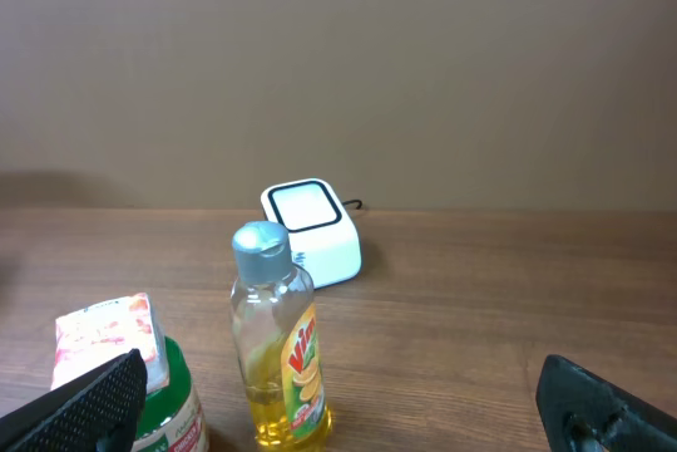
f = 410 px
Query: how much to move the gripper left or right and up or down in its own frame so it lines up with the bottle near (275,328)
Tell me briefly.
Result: Go 3.8cm to the left and 7.6cm down.
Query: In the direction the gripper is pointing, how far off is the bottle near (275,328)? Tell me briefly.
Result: 11.1cm ahead.
